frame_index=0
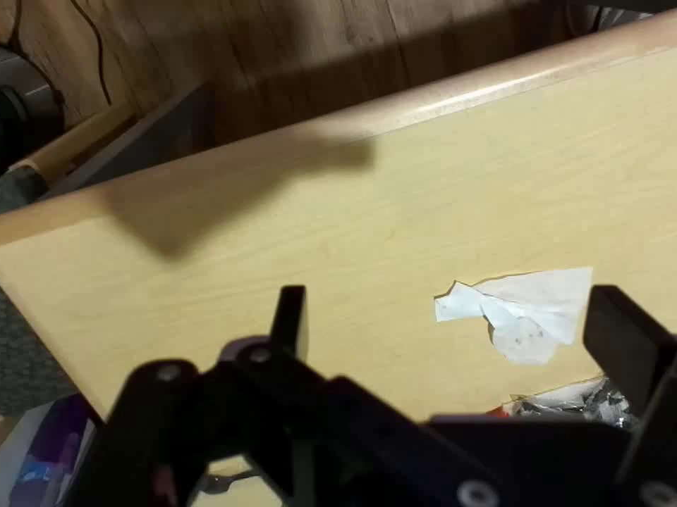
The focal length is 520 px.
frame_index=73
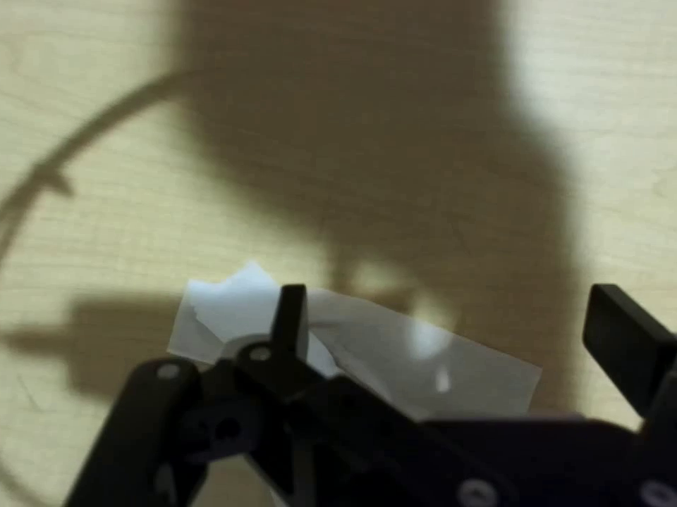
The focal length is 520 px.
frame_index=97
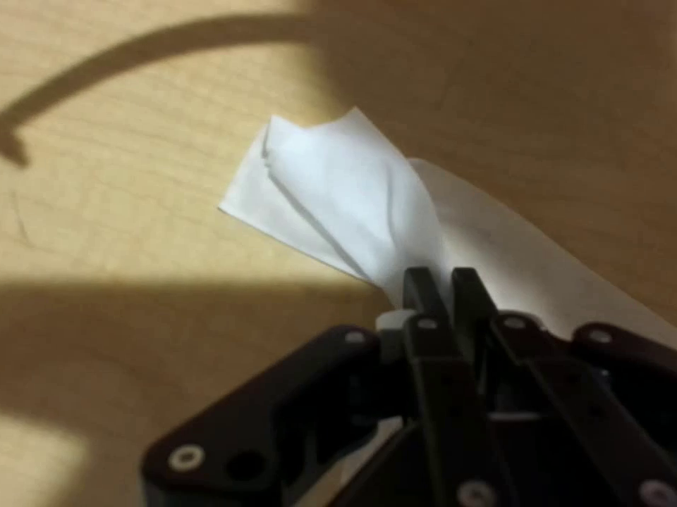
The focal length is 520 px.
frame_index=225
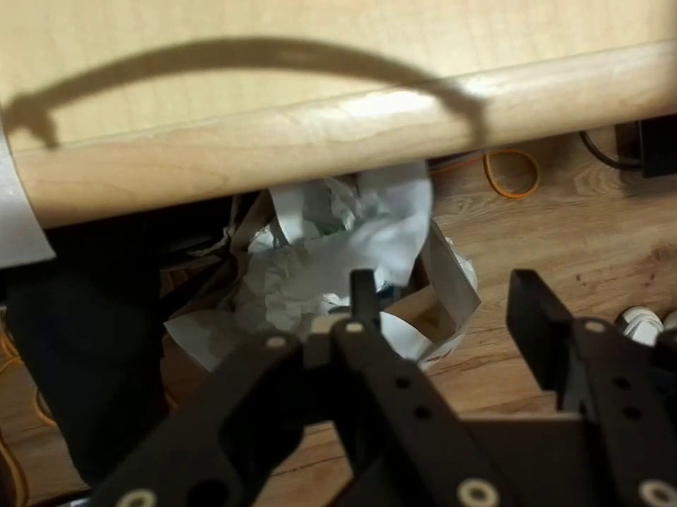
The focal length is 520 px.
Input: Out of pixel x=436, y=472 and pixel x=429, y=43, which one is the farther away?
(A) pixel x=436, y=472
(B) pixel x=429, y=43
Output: B
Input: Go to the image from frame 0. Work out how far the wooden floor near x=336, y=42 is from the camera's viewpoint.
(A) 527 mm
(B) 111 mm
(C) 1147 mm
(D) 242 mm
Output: C
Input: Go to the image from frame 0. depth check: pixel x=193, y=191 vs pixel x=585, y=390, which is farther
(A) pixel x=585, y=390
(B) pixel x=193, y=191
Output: A
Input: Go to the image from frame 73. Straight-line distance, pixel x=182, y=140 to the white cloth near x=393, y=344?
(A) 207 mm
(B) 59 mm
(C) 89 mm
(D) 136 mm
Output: D
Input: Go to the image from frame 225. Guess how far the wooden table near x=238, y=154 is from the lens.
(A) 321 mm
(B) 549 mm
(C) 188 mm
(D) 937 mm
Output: C
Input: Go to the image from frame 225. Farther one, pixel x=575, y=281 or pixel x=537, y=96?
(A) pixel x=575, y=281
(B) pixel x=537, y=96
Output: A
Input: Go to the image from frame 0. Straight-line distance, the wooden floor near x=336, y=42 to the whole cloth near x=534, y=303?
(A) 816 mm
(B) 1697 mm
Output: A
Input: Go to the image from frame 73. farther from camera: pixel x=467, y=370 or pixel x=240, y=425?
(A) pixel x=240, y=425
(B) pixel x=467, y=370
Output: B
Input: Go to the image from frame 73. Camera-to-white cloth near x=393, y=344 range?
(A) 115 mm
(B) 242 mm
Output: B
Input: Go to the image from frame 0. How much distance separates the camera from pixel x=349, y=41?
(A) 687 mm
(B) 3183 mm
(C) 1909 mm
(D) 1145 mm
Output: D
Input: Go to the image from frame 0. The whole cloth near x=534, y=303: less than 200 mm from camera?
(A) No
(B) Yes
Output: A
